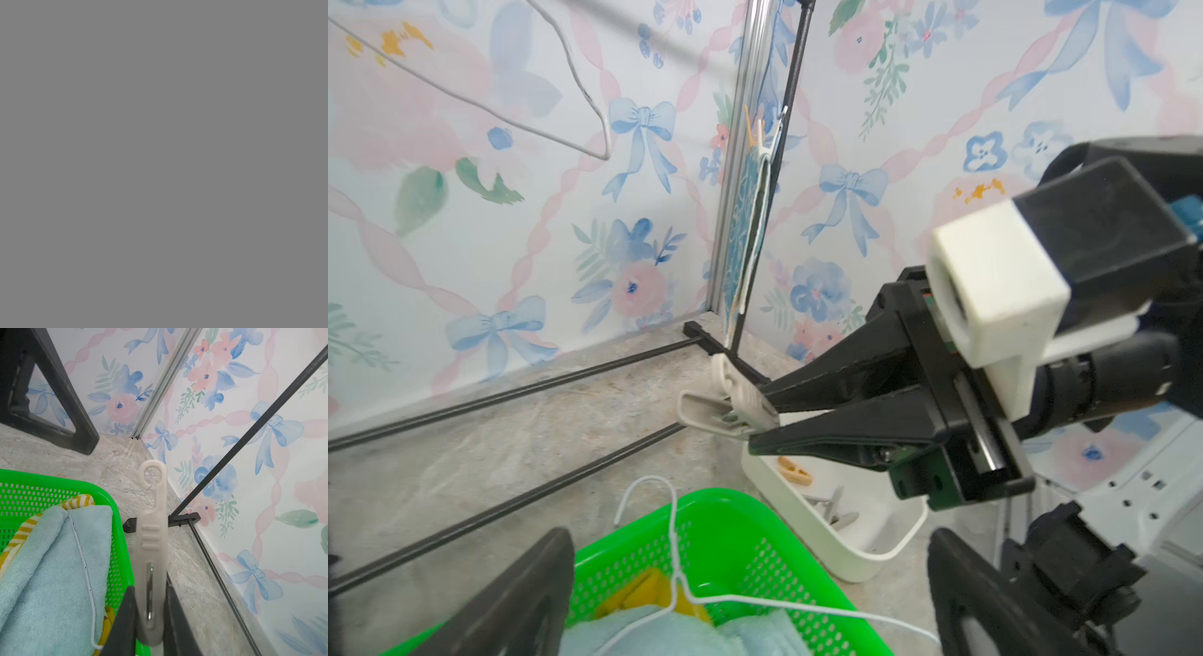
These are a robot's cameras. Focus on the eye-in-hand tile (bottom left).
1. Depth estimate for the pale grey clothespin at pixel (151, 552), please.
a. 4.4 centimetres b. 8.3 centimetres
b
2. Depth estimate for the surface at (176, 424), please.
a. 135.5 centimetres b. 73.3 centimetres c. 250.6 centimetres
b
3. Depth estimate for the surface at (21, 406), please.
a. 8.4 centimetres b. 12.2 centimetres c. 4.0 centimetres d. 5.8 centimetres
b
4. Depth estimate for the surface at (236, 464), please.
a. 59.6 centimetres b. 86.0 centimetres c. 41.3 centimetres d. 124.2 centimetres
a
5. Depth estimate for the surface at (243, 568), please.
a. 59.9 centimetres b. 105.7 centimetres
a
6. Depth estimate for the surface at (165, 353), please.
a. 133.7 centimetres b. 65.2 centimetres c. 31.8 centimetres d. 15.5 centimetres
b
